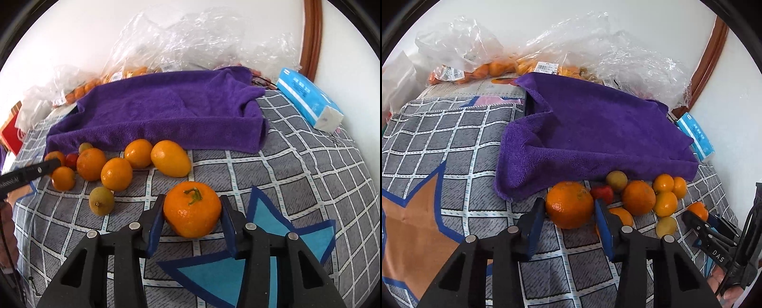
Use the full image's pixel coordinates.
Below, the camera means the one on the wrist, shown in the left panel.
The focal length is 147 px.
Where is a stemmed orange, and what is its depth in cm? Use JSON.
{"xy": [192, 209], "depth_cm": 8.8}
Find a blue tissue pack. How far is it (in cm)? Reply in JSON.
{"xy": [308, 99], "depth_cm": 18.4}
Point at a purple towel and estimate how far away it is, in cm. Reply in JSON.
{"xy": [166, 114], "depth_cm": 21.3}
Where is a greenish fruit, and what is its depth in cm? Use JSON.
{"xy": [102, 200], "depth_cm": 10.5}
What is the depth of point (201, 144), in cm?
16.1
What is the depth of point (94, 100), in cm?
26.0
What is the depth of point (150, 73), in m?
0.303
